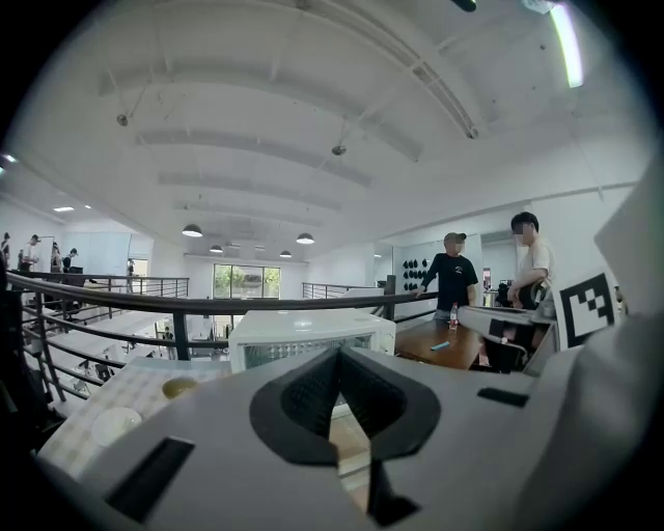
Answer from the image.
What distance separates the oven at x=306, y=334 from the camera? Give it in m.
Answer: 0.33 m
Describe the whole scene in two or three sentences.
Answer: A wide fisheye view from behind a dark gripper looks out over a bright, white-walled space with a high ceiling and hanging lamps. A checkered surface with dishes and a white box-shaped appliance sit in front of a dark railing. Two people stand on the right near a brown table, and more people are visible far off on the left.
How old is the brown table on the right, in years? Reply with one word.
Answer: Unknown
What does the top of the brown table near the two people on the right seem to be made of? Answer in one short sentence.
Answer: It seems to be made of wood.
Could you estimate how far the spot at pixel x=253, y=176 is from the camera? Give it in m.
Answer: 3.29 m
